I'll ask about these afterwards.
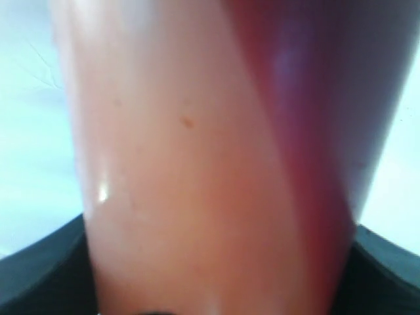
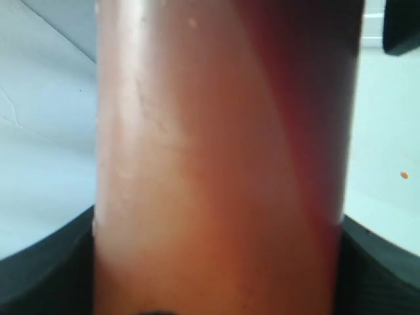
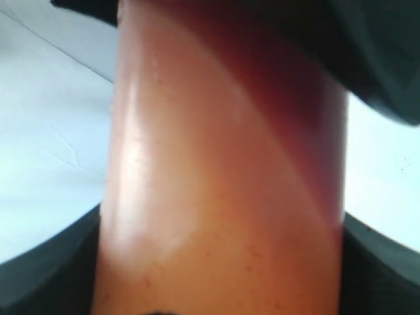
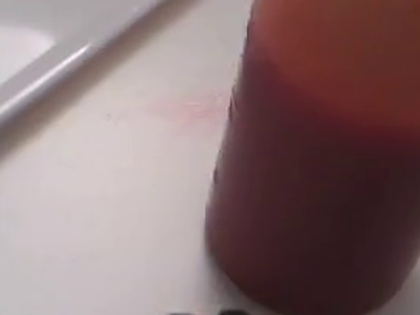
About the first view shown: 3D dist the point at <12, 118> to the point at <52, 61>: 14.0 cm
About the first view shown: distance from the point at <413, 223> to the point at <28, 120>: 67.8 cm
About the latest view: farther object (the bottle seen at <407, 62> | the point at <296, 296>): the point at <296, 296>
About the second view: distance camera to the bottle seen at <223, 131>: 7.1 cm
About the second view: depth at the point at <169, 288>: 7.7 cm
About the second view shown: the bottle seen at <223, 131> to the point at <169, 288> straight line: 3.9 cm
